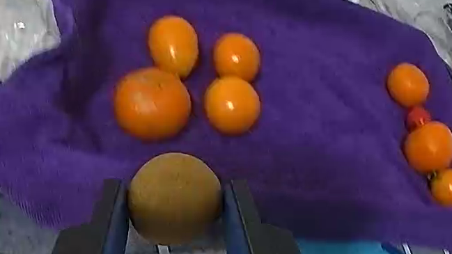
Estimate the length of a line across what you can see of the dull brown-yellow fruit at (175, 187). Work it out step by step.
Physical size ≈ 2.6 cm
Endpoints: (175, 152), (175, 243)
Apparent size = 243 − 152 = 91 px
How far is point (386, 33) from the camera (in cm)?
36.6
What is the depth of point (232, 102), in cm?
24.2
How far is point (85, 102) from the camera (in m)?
0.23
